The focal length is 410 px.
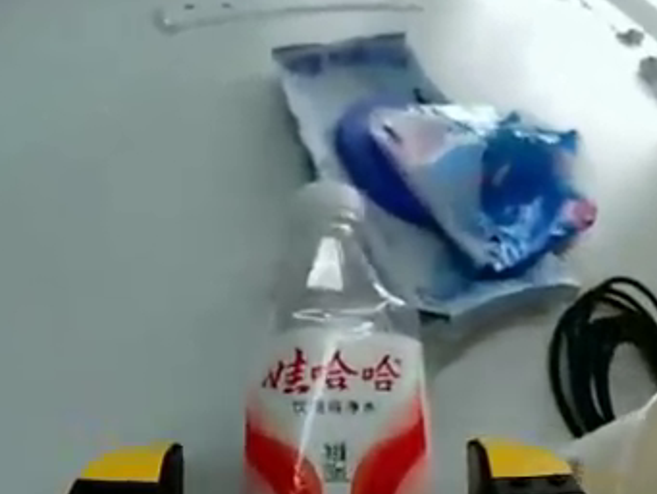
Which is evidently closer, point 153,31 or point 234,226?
point 234,226

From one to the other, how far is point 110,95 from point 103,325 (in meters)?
0.162

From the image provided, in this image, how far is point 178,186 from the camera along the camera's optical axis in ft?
0.632

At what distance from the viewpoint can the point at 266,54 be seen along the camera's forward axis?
279mm

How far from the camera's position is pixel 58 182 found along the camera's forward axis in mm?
181

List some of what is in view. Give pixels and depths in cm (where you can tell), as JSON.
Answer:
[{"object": "clear water bottle", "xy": [332, 454]}, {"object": "paper cup", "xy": [650, 464]}, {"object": "white round table", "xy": [4, 222], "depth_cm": 16.1}, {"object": "coiled black cable", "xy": [621, 348]}]

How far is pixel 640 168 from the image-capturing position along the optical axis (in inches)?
12.69

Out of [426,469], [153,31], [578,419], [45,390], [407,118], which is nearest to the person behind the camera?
[426,469]

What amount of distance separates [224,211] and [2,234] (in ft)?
0.387

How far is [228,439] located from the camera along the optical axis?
0.433 ft

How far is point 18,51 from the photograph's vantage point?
25.1 centimetres

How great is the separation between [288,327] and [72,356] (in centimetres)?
9.7

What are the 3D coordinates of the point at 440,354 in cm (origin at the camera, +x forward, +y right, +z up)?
(16.8, 4.8, -4.5)

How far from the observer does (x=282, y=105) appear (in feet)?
0.802

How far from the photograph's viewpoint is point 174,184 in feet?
0.634

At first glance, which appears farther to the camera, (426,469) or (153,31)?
(153,31)

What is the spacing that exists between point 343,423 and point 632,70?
0.854 m

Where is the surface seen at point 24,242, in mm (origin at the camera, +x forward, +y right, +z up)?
(157, -146, 5)
